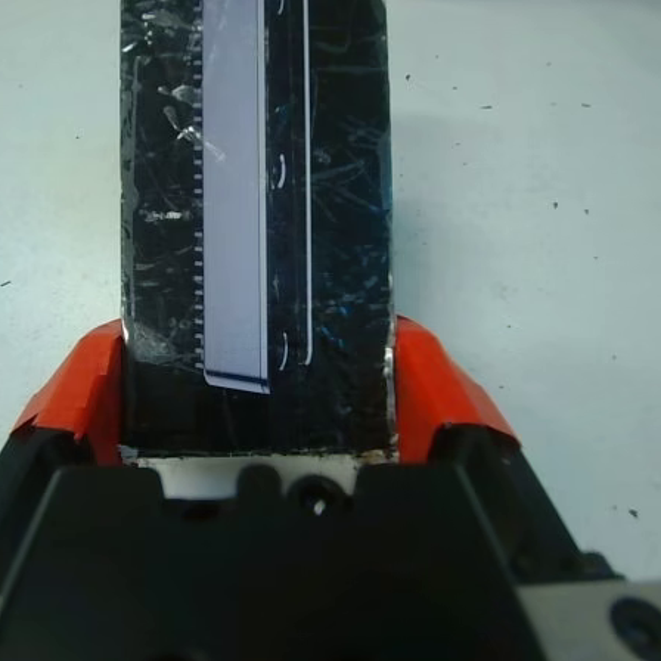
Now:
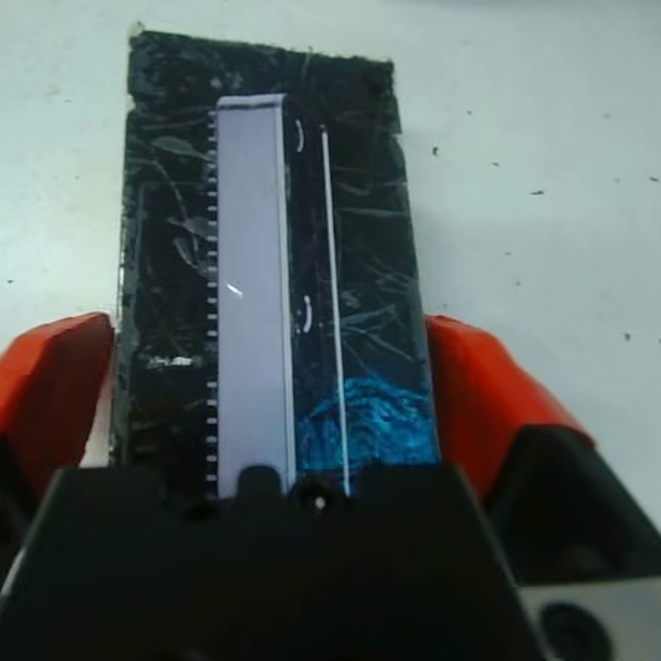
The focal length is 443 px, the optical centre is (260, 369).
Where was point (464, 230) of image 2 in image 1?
[423, 128]
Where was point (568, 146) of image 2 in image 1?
[515, 79]
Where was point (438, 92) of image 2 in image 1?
[412, 41]
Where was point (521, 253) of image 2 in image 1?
[470, 145]
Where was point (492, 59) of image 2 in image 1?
[457, 23]
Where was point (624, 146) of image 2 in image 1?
[563, 81]
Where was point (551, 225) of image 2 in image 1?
[496, 128]
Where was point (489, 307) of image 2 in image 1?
[439, 179]
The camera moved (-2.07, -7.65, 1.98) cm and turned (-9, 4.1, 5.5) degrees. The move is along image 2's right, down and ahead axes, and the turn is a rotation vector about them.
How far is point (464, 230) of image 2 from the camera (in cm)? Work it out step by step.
Same point in image 1: (423, 128)
Lens distortion: small
With the camera's turn undone = (423, 128) rotated by (9, -4.1, -5.5) degrees = (374, 21)
Disparity in y = 21 - 230 = -209 px
Pixels from centre = 21 - 369 = -348 px
Depth = (focal length * move down - pixels from centre * move ahead) / disparity = (443 * (-7.65) - (-348) * 1.98) / (-209) = (-3388.95 - (-689.04)) / (-209) = -2699.91 / (-209) = 12.9 cm
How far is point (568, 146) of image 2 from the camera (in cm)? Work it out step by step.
Same point in image 1: (515, 79)
Lens distortion: small
With the camera's turn undone = (515, 79) rotated by (9, -4.1, -5.5) degrees = (470, -44)
Disparity in y = -44 - 146 = -190 px
Pixels from centre = -44 - 369 = -413 px
Depth = (focal length * move down - pixels from centre * move ahead) / disparity = (443 * (-7.65) - (-413) * 1.98) / (-190) = (-3388.95 - (-817.74)) / (-190) = -2571.21 / (-190) = 13.5 cm
